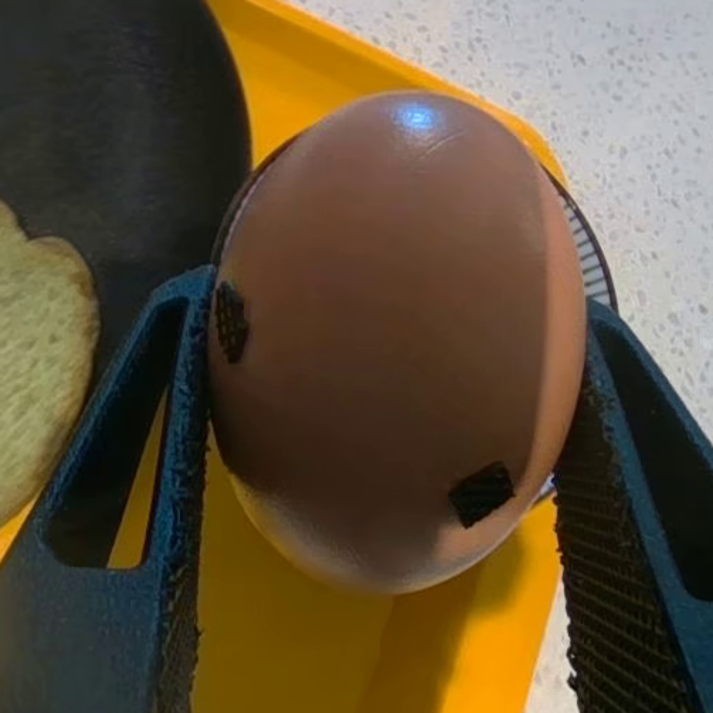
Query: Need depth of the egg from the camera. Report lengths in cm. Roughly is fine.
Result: 9 centimetres
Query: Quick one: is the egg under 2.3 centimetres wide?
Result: no
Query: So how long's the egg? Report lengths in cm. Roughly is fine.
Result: 6 centimetres
